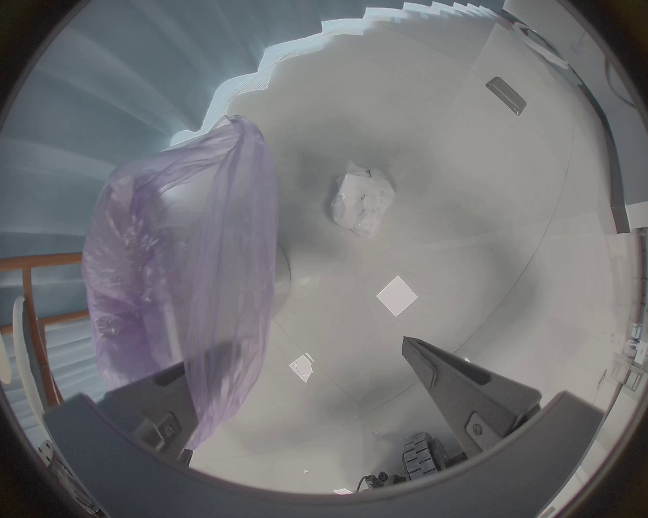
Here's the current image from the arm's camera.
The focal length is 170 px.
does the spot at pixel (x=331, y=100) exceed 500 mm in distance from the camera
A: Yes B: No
B
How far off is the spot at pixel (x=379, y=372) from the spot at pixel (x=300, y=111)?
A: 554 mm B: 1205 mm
A
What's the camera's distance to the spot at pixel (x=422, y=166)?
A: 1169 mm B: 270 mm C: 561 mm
B
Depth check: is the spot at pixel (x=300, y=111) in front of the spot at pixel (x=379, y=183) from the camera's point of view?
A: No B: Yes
A
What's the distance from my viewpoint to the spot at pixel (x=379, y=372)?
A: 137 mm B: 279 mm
B
